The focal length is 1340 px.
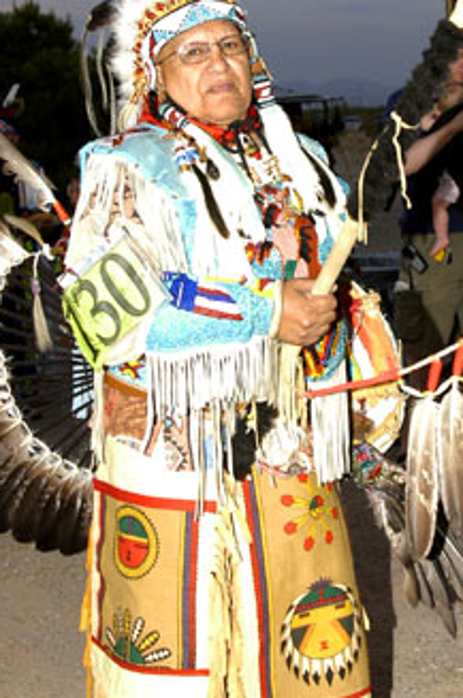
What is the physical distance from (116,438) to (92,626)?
47 centimetres

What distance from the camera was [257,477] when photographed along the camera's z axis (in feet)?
9.33

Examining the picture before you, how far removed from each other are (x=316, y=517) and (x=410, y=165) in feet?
9.67

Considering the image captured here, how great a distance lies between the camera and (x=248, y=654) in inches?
113

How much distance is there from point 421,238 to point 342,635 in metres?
3.64

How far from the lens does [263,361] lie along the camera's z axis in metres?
2.63

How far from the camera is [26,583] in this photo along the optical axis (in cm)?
502

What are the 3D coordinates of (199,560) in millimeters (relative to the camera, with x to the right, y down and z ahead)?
(-62, 426, 2794)

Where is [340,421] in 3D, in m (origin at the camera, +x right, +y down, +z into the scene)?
(0.24, 0.16, 2.91)

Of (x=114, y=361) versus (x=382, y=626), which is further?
(x=382, y=626)

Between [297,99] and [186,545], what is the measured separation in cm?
1291

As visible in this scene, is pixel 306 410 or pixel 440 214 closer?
pixel 306 410

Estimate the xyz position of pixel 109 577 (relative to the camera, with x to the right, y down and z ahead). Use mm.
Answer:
(-253, 477, 2919)

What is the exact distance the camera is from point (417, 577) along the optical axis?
3.10 m

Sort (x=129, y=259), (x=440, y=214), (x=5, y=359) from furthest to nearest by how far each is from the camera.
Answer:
1. (x=440, y=214)
2. (x=5, y=359)
3. (x=129, y=259)

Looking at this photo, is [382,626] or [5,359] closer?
[5,359]

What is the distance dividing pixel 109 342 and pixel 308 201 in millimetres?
551

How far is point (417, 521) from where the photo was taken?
9.42 feet

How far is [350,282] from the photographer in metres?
3.01

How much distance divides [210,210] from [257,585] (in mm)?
792

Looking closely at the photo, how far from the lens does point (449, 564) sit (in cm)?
313

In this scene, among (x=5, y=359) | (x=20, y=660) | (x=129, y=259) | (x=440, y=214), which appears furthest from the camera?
(x=440, y=214)

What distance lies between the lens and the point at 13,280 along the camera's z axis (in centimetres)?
329
